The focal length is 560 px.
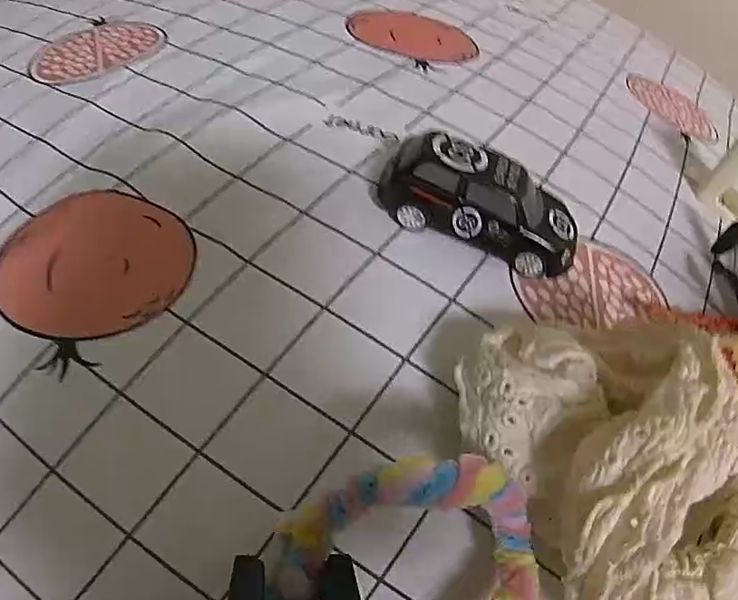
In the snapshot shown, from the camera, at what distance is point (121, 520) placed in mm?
122

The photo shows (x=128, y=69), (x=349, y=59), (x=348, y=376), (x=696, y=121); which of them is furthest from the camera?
(x=696, y=121)

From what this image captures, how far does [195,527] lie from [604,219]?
19.9cm

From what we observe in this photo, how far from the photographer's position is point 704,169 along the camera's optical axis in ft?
0.92

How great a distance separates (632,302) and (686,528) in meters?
0.11

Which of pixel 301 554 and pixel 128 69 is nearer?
pixel 301 554

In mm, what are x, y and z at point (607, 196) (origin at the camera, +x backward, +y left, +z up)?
(-236, -109, 52)

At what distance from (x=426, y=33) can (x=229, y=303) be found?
0.21 meters

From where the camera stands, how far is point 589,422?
12.6 cm

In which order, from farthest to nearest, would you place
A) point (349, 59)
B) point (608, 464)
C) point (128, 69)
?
1. point (349, 59)
2. point (128, 69)
3. point (608, 464)

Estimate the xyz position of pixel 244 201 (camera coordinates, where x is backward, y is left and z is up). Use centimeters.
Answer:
(-19.0, 4.2, 3.5)

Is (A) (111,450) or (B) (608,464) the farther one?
(A) (111,450)

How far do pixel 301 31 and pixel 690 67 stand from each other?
1.036 feet

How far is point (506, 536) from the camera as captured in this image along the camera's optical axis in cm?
12.5

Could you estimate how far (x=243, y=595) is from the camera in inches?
3.51

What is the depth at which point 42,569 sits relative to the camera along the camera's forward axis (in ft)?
0.36

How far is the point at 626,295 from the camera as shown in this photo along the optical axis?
0.20m

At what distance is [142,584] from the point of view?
0.375 ft

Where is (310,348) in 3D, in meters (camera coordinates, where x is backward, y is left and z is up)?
(-0.161, 0.017, -0.014)

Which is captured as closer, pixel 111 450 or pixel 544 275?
pixel 111 450

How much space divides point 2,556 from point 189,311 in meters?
0.09

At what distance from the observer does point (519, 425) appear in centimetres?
13.0
